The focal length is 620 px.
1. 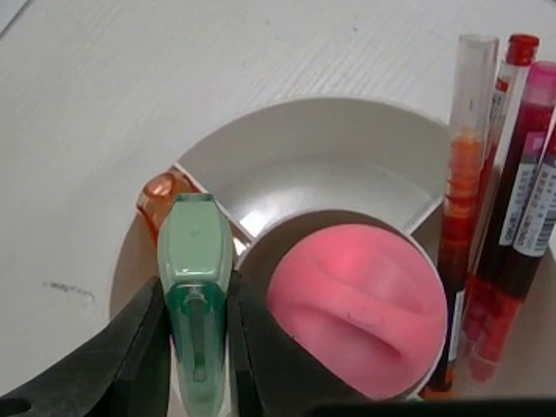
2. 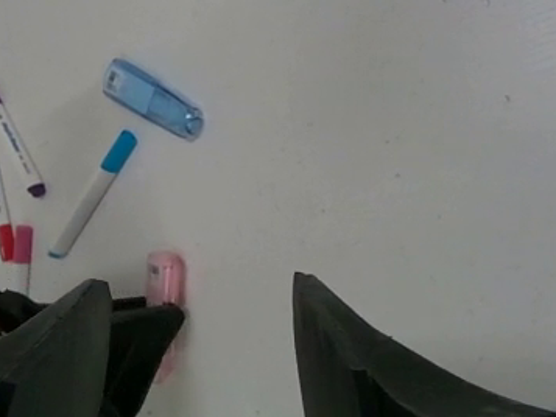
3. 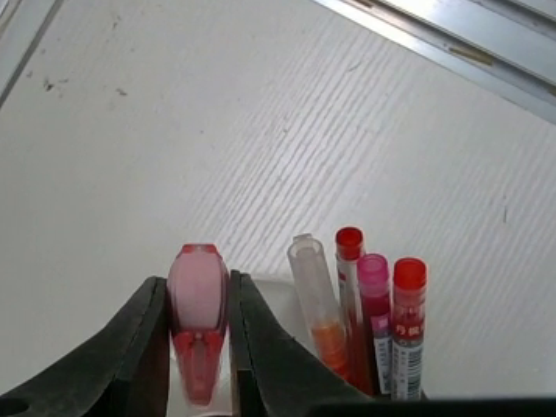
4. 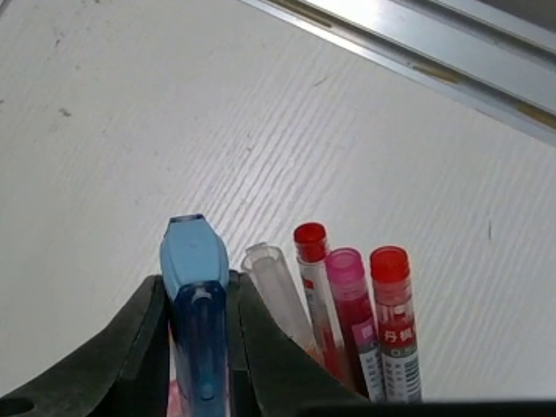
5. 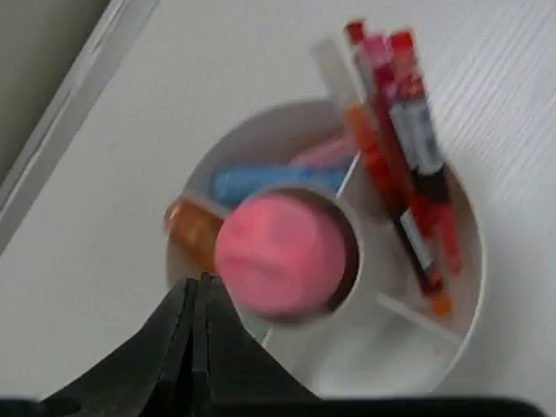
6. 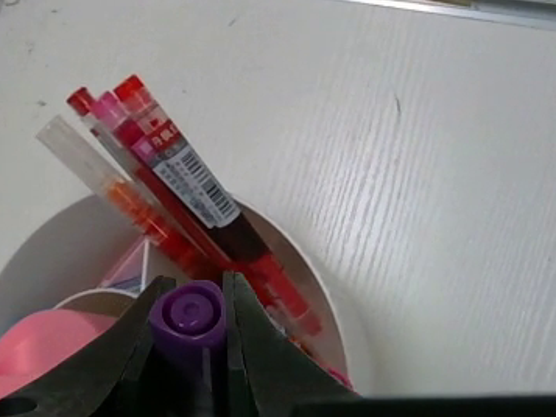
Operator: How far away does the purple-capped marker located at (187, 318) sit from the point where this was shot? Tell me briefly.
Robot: About 0.11 m.
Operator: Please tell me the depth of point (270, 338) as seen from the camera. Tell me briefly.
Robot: The camera is 0.10 m from point (270, 338).
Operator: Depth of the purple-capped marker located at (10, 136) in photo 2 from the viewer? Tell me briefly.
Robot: Somewhere near 0.48 m.
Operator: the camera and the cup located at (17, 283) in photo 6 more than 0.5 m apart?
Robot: no
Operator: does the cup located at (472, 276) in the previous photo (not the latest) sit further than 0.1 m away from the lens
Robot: yes
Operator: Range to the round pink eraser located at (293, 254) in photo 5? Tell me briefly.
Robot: Somewhere near 0.21 m.
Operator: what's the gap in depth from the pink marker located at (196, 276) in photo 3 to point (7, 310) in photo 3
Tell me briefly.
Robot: Approximately 0.20 m.
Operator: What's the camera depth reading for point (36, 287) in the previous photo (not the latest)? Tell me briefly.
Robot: Somewhere near 0.45 m.
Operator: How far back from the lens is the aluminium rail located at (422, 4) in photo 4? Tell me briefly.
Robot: That's 0.33 m.
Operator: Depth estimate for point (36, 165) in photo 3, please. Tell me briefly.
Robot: It's about 0.34 m away.
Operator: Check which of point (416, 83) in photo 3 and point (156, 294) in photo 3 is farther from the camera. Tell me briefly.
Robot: Point (416, 83) in photo 3, by depth.
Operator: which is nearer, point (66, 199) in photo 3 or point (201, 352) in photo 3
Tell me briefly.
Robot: point (201, 352) in photo 3
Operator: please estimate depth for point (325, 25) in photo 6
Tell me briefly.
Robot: The camera is 0.32 m from point (325, 25) in photo 6.
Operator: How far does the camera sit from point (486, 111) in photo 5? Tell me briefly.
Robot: Looks like 0.35 m.
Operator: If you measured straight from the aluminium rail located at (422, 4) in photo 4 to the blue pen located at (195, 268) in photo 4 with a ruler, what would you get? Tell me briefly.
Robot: Around 0.26 m, point to point.
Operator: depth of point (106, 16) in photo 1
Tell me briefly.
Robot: Point (106, 16) in photo 1 sits about 0.33 m away.
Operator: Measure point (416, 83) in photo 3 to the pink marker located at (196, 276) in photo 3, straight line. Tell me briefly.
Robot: Around 0.22 m, point to point.
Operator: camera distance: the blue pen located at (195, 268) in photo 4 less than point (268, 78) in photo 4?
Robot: yes
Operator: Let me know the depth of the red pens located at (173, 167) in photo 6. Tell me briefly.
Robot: Looks like 0.19 m.
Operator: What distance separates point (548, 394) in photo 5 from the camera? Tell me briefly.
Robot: Somewhere near 0.32 m.
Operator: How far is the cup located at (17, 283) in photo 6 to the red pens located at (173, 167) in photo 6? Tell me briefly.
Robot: The distance is about 0.10 m.
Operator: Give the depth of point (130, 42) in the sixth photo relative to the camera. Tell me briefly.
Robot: Its depth is about 0.35 m.
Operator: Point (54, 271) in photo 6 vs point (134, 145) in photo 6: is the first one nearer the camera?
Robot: no
